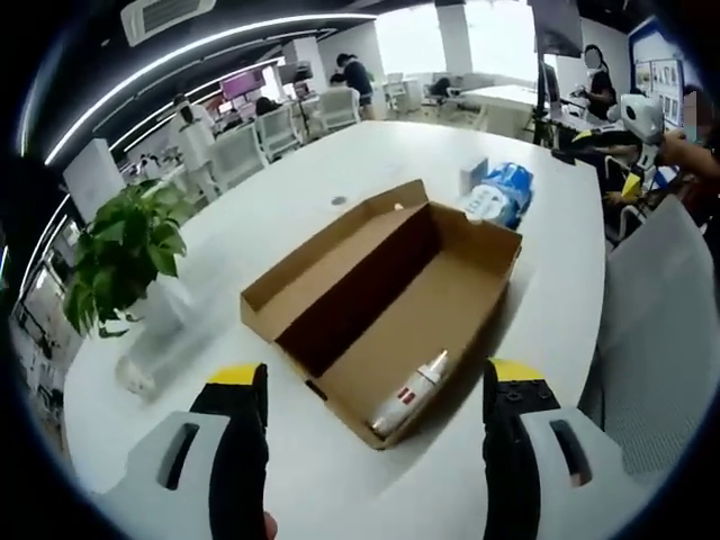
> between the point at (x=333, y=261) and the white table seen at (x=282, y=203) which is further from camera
The white table seen at (x=282, y=203)
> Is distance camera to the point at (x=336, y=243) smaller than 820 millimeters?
Yes
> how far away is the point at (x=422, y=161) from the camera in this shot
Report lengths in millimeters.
~654 millimeters
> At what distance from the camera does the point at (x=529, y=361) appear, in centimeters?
~23.3 centimeters
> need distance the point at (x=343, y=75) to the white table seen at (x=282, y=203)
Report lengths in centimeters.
~310.7 centimeters
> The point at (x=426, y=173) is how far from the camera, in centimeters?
~59.5 centimeters
